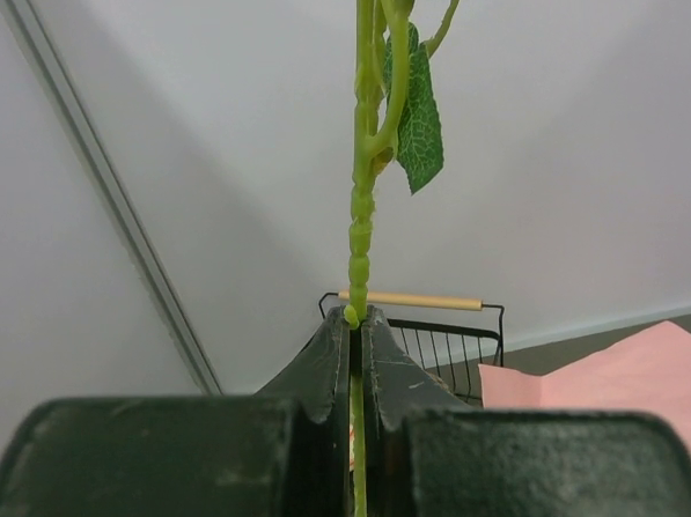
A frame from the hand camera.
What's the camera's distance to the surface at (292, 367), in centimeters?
The camera is 9 centimeters from the surface at (292, 367).
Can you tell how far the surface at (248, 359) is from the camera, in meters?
0.88 meters or so.
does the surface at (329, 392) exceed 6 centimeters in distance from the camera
Yes
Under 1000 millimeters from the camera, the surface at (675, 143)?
Yes
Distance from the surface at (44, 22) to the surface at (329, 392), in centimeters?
Estimated: 70 centimeters.
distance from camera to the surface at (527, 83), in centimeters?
65 centimeters.
